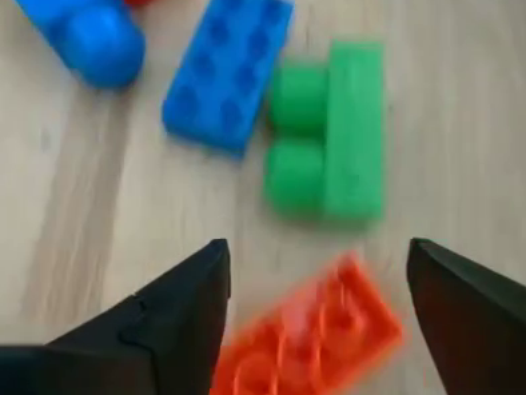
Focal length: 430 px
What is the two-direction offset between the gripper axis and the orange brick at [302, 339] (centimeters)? left by 0.2 centimetres; down by 4.2 centimetres
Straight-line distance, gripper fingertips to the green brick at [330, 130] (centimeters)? about 5.0 centimetres
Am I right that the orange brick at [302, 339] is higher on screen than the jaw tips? no
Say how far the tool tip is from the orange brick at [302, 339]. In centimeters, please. about 4.6 centimetres
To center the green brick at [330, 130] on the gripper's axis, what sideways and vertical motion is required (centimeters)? right by 0.7 centimetres; up by 2.2 centimetres
